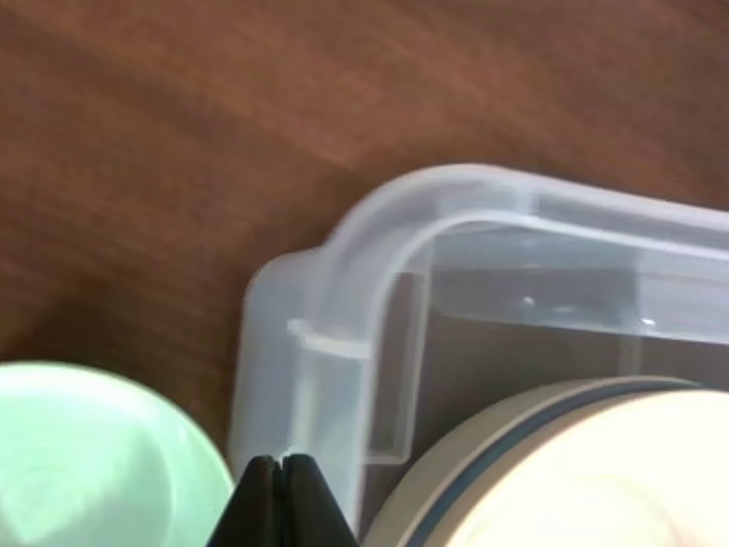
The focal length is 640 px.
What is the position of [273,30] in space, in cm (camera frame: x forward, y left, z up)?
(22.9, 3.3, 8.8)

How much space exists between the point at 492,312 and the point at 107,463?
158 mm

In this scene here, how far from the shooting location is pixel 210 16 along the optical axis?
0.722ft

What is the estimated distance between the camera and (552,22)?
0.899ft

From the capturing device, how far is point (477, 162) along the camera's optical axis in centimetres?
26.5

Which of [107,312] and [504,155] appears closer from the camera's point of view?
[107,312]

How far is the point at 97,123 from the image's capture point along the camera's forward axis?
208 mm

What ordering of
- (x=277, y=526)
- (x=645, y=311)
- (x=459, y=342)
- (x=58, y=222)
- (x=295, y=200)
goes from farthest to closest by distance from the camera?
(x=645, y=311) > (x=459, y=342) > (x=295, y=200) > (x=58, y=222) > (x=277, y=526)

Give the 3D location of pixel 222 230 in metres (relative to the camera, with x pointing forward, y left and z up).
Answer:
(0.226, 0.051, 0.016)

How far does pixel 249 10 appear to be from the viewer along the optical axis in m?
0.226

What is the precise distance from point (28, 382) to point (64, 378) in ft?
0.038

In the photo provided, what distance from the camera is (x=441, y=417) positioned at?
0.263 m

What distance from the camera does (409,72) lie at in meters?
0.251

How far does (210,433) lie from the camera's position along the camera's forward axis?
9.01 inches

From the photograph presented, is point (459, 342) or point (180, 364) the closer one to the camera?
point (180, 364)

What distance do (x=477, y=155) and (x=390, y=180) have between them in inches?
1.57

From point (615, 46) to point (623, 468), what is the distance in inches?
6.92

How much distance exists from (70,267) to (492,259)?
0.527ft

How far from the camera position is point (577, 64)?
0.280m

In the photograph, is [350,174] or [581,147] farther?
[581,147]

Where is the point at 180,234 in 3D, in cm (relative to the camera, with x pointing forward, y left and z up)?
(22.0, 6.5, 1.4)

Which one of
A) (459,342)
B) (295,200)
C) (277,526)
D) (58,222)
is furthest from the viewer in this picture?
(459,342)

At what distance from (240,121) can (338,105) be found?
0.038 m
